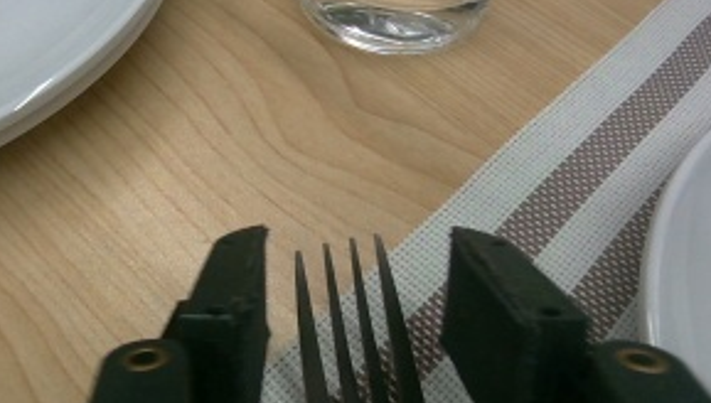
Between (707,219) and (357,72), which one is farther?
(357,72)

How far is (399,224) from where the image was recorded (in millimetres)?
136

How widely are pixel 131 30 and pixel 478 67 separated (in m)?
0.10

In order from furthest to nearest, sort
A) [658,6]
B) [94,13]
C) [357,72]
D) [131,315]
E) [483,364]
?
1. [658,6]
2. [357,72]
3. [94,13]
4. [131,315]
5. [483,364]

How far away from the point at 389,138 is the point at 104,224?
0.258 feet

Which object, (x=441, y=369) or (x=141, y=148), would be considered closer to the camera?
(x=441, y=369)

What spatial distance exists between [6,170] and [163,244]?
49mm

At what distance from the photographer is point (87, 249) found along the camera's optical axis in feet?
0.40

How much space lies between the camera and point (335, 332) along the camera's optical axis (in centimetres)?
11.6

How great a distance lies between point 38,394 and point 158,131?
0.242ft

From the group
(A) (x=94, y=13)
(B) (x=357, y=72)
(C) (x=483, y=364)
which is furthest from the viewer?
(B) (x=357, y=72)

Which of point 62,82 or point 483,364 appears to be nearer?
point 483,364

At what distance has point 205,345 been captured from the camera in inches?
2.75

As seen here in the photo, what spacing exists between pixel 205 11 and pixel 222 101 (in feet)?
0.14

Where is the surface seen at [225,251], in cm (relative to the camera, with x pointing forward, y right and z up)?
(9.2, -2.3, -0.9)

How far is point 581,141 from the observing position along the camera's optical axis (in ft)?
0.52

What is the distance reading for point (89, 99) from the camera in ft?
0.49

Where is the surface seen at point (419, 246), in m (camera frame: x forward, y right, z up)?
(0.132, 0.015, -0.011)

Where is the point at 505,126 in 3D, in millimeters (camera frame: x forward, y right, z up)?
(159, 42, 21)

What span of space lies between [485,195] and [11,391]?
0.393 ft

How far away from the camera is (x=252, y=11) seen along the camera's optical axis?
0.580ft

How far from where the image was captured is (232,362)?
70mm

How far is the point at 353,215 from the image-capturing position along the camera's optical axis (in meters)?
0.14
